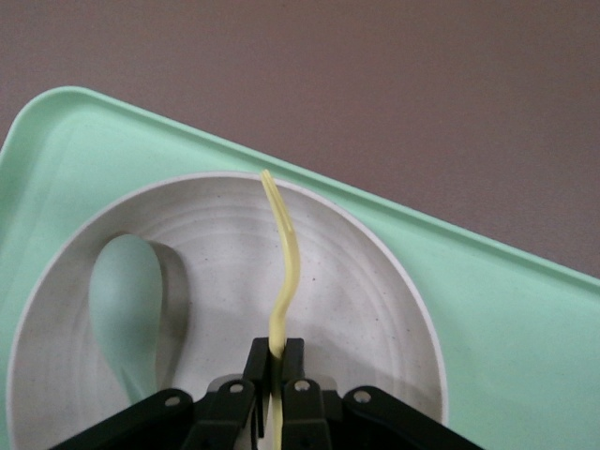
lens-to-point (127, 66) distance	20.4 cm
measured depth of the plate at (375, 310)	17.6 cm
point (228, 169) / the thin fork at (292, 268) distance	6.4 cm
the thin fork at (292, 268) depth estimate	17.7 cm
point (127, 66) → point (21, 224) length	10.7 cm
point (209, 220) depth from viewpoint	18.4 cm
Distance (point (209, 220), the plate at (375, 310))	9.4 cm
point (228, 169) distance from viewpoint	19.3 cm
